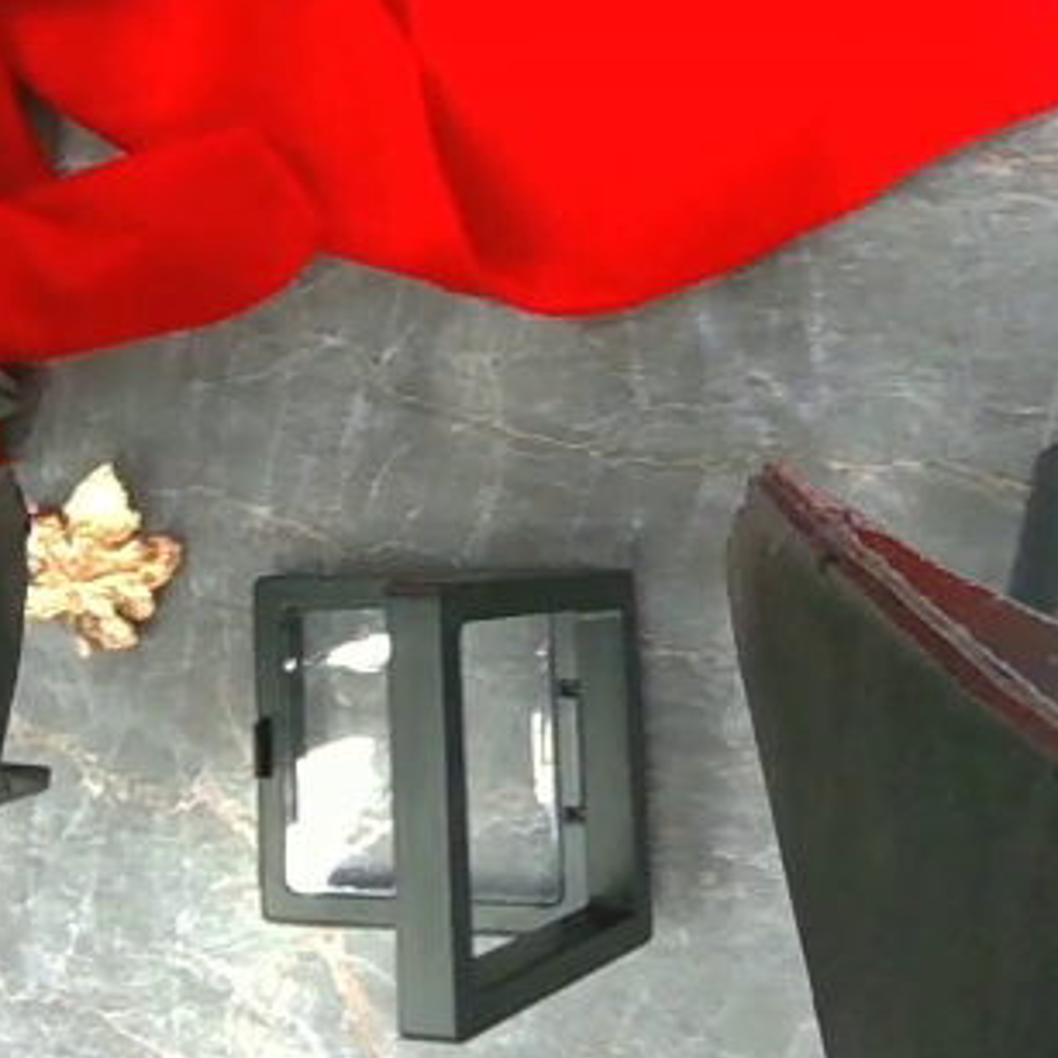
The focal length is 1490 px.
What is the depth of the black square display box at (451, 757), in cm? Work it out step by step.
Real size ≈ 6.8 cm
Opposite edges: (449, 578), (456, 1039)
Size in the image = √((456 − 449)² + (1039 − 578)²) = 461 px
Distance from the camera = focal length × real size ÷ size in the image = 1490 × 6.8 ÷ 461 = 22.0 cm
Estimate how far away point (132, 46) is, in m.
0.34
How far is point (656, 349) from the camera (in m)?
0.30
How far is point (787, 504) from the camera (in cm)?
13.1
